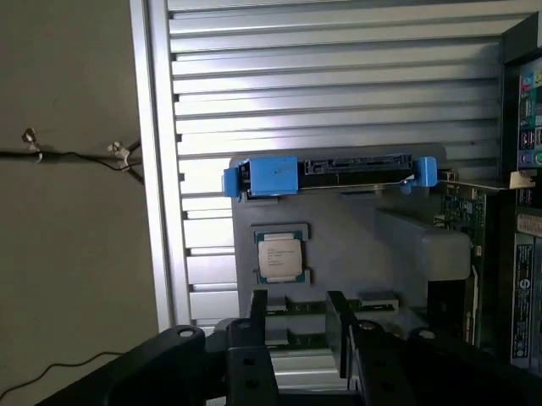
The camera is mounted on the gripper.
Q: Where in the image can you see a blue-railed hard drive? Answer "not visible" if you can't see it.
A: (329, 173)
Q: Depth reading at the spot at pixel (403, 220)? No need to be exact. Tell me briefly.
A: Estimated at 0.26 m.
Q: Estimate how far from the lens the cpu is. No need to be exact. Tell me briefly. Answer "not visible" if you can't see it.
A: Estimated at 0.32 m.
